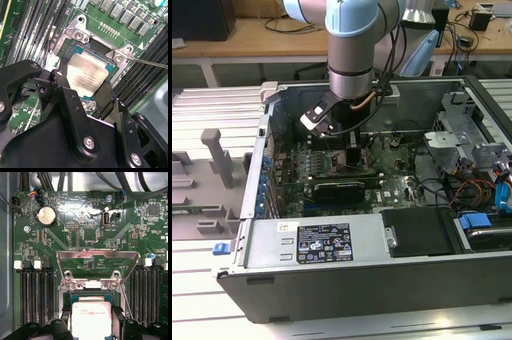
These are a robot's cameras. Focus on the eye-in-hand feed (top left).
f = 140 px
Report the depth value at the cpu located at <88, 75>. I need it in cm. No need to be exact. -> 15 centimeters.
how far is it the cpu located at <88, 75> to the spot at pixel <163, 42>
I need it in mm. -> Just about 82 millimeters.
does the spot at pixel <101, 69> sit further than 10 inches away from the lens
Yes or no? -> No
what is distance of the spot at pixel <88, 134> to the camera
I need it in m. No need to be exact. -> Roughly 0.07 meters.
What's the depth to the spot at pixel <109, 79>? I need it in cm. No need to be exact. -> About 16 centimeters.
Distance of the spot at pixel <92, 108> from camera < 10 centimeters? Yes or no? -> No
